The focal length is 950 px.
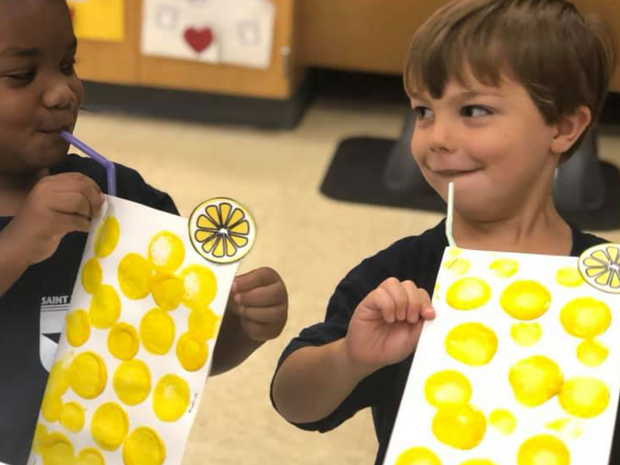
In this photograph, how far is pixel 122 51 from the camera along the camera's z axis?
2.04m

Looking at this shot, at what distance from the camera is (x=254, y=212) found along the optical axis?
1.72m

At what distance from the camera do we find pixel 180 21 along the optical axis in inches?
79.0

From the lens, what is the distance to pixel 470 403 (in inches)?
22.0

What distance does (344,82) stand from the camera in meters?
2.24

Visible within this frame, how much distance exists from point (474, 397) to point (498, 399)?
0.5 inches

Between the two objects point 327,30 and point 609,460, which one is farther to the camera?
point 327,30

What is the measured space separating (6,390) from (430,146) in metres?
0.36

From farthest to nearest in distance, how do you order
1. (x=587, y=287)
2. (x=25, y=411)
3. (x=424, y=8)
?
(x=424, y=8), (x=25, y=411), (x=587, y=287)

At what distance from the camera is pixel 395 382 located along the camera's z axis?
27.8 inches

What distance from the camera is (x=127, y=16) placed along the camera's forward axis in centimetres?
201

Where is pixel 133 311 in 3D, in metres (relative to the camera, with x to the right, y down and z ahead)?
(-0.12, 0.05, 0.63)

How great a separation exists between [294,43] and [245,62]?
12 cm

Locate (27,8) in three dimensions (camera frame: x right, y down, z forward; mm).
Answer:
(-191, -152, 635)

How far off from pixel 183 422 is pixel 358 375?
12 cm

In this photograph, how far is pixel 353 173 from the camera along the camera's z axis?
1894mm

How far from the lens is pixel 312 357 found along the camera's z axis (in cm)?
65

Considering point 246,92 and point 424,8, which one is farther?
point 246,92

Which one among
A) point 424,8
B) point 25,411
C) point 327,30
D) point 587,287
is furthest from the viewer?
point 327,30

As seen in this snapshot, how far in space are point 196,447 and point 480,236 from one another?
71 cm

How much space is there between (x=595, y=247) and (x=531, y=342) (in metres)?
0.07

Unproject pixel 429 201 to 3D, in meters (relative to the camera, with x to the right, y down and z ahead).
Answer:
(0.22, -0.06, 1.73)

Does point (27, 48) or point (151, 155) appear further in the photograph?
point (151, 155)
